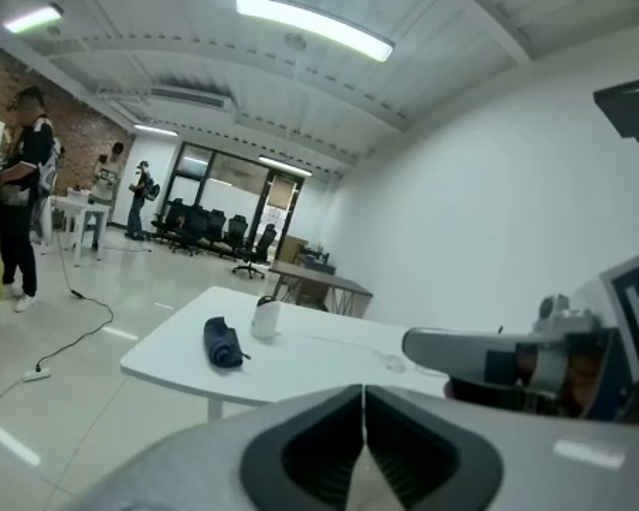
Pixel (465, 193) further away than pixel (430, 351)? Return a boolean.
Answer:
true
Which one's nearer, pixel (333, 317) or pixel (312, 290)?
Answer:
pixel (333, 317)
Which of pixel (339, 262) and pixel (499, 261) is the camera farther from?
Answer:
pixel (339, 262)
